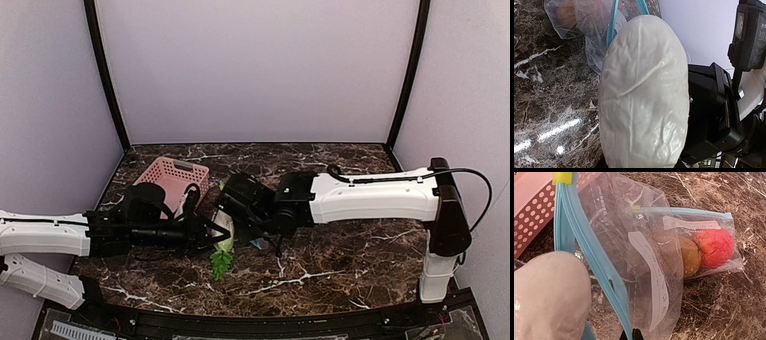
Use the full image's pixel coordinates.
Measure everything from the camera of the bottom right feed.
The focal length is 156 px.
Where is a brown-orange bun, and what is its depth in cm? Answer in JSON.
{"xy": [690, 256], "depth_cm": 18.8}
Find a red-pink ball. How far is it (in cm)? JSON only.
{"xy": [716, 247], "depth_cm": 19.0}
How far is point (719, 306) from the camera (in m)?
0.226
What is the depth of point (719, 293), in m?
0.231
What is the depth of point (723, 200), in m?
0.281
